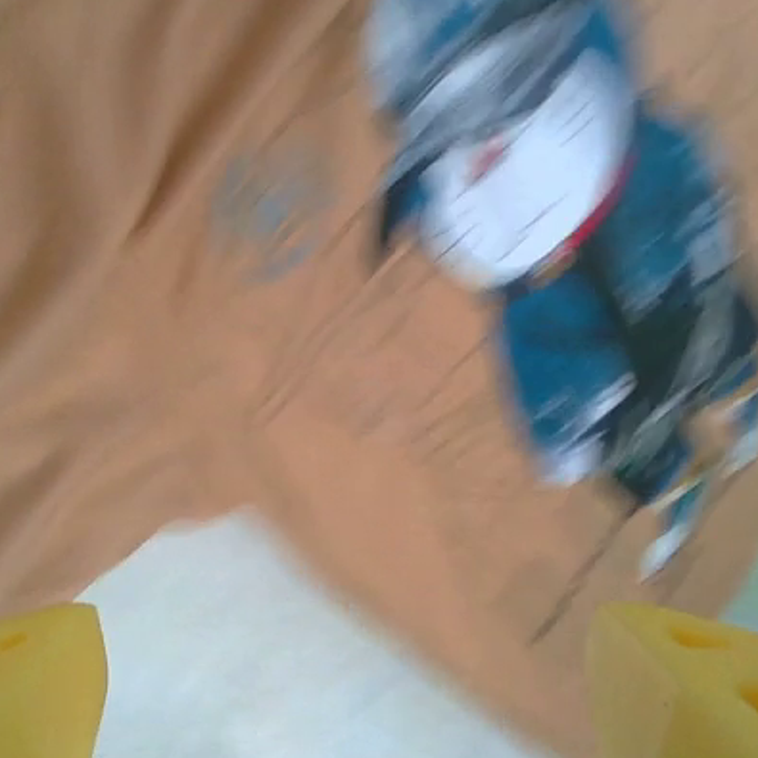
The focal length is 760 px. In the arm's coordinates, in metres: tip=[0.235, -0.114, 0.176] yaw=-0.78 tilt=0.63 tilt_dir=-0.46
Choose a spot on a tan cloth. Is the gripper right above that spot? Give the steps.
Tan cloth: at (35, 359)
Going straight down, the gripper lands at: (27, 361)
Offset right in the picture ~ 0.003 m
Offset up in the picture ~ 0.000 m
Picture right, in the arm's axes = (cos(yaw), sin(yaw)) = (cos(-0.78), sin(-0.78)) = (0.711, -0.703)
Picture up, in the arm's axes = (-sin(yaw), cos(yaw)) = (0.703, 0.711)
Move = offset right * picture right + offset up * picture up = 0.003 * (0.711, -0.703) + 0.000 * (0.703, 0.711) = (0.002, -0.002) m
New position = tip + move = (0.235, -0.114) + (0.002, -0.002) = (0.237, -0.116) m
Length of the move = sqrt(0.002**2 + (-0.002)**2) = 0.003 m
Lined up (within 0.02 m)? 0.003 < 0.02, so yes
